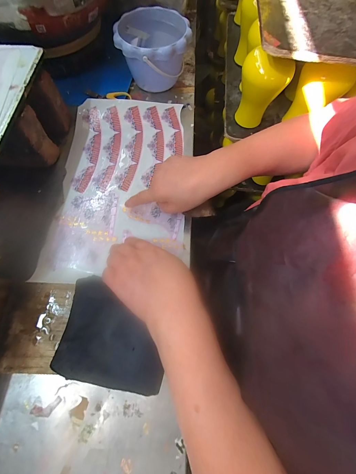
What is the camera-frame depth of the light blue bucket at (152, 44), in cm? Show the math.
Edges: (153, 6), (153, 92)
True span across the view ≈ 19.3 cm
Span in pixels = 92 − 6 = 86 px
Focal length ≈ 220 px
Distance from the camera = focal length × true span / span in pixels = 220 × 19.3 / 86 = 49.4 cm
